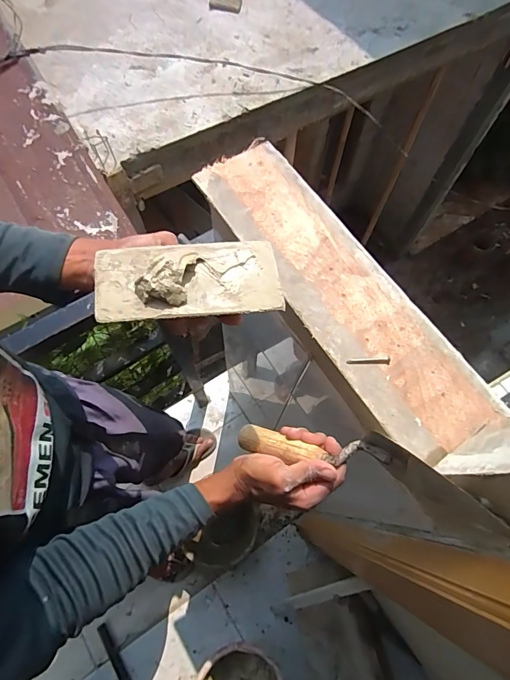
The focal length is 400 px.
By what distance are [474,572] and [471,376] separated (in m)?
0.201

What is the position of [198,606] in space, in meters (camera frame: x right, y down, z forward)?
(-0.175, 0.832, 1.244)

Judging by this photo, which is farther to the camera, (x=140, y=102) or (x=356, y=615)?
(x=140, y=102)

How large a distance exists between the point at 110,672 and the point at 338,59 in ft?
8.679

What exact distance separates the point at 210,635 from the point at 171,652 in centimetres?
12.3

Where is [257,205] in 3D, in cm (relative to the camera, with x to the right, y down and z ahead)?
(0.4, -18.2, 54.0)

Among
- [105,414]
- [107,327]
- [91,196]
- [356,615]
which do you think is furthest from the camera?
[91,196]

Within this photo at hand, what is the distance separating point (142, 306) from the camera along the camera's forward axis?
371 mm

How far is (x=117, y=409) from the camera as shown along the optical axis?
73.7cm

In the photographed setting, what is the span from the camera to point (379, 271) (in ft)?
1.640

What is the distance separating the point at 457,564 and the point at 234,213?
466 millimetres

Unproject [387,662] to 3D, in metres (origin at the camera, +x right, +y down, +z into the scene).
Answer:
(0.393, 0.957, 1.181)

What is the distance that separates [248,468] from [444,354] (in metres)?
0.258

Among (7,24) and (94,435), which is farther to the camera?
(7,24)

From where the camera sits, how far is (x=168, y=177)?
1.952 m

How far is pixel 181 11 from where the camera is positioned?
218.8cm

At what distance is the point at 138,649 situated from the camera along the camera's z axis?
1.186 meters

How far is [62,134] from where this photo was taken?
5.197 feet

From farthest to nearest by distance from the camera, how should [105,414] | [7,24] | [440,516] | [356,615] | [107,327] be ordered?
1. [7,24]
2. [356,615]
3. [107,327]
4. [105,414]
5. [440,516]

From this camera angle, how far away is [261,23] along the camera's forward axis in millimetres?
2136

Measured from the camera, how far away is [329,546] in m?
1.025

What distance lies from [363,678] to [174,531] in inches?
42.53

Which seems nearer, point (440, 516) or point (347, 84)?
point (440, 516)
